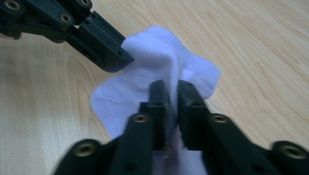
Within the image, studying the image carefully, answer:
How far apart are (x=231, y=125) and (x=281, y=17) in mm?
322

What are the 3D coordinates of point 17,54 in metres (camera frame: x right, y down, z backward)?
(-0.166, -0.040, -0.193)

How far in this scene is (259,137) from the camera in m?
0.168

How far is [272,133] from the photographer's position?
171mm

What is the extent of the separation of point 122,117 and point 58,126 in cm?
6.1

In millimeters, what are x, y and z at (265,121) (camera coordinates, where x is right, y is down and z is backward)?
(123, 38, -177)

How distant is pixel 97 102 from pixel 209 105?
0.124 meters

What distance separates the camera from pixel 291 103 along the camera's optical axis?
0.629 ft

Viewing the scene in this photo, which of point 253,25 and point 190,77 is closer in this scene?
point 190,77

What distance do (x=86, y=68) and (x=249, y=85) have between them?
0.201m

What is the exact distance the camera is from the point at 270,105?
188mm

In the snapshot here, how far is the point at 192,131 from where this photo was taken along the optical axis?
0.072 m

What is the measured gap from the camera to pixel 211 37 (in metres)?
0.238

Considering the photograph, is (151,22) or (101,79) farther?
(151,22)

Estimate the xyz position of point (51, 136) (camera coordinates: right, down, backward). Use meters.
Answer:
(-0.097, 0.046, -0.150)

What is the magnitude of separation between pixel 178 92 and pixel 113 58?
4.6 centimetres

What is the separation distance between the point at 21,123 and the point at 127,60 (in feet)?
0.439

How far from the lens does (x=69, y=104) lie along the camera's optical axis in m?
0.167

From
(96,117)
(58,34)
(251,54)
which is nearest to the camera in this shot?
(58,34)

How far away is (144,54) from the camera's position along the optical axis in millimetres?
96

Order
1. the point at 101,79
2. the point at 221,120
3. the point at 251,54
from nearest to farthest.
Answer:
the point at 221,120, the point at 101,79, the point at 251,54

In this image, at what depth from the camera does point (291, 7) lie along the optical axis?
298mm

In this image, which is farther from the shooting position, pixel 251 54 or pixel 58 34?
pixel 251 54
